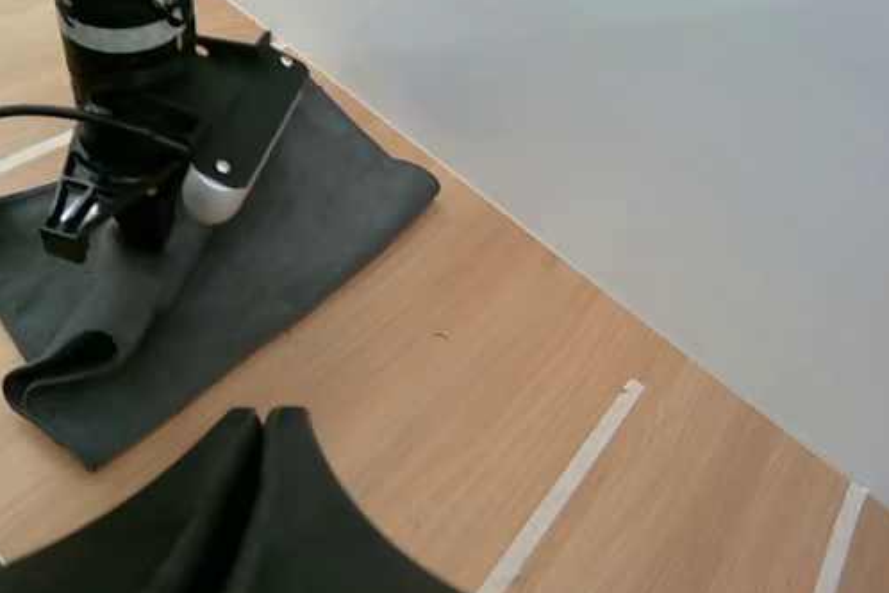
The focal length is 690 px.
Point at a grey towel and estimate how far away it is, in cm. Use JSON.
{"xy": [124, 333], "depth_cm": 43.0}
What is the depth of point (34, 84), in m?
0.576
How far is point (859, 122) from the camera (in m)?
0.391
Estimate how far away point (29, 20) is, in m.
0.627
